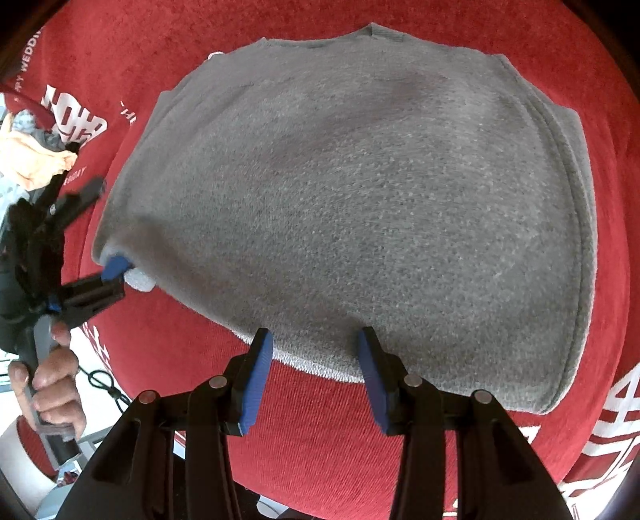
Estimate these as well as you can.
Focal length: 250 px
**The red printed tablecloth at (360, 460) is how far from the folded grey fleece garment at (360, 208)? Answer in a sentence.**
Going straight from the folded grey fleece garment at (360, 208) to the red printed tablecloth at (360, 460) covers 5.7 inches.

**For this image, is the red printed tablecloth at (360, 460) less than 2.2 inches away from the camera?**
No.

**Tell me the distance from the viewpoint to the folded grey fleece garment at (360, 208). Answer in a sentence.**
The z-distance from the camera to the folded grey fleece garment at (360, 208) is 4.4 inches.

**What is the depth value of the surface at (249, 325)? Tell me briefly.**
The surface at (249, 325) sits 5.1 inches from the camera.

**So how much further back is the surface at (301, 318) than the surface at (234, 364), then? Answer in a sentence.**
Seen from the camera, the surface at (301, 318) lies further off than the surface at (234, 364) by about 1.2 inches.

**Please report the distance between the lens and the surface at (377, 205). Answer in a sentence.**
The camera sees the surface at (377, 205) at a depth of 4.3 inches.

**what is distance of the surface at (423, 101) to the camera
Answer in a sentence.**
The camera is separated from the surface at (423, 101) by 4.2 inches.

